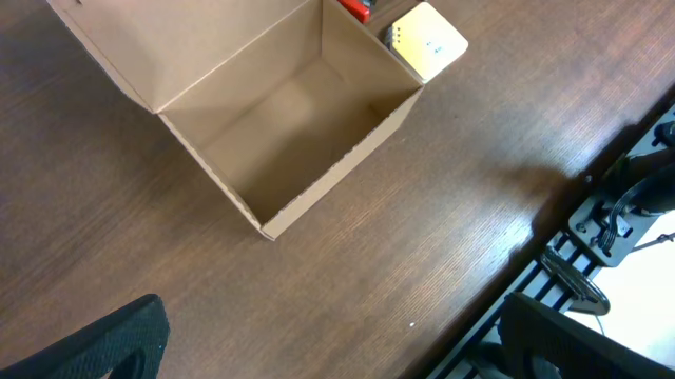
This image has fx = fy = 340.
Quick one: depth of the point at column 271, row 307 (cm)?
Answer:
35.3 cm.
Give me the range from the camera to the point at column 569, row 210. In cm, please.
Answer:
39.5 cm.
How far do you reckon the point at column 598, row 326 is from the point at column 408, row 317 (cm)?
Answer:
21.4 cm.
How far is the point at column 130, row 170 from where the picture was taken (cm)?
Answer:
37.1 cm.
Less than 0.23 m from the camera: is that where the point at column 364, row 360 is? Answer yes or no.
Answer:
No.
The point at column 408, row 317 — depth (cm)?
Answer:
36.1 cm.
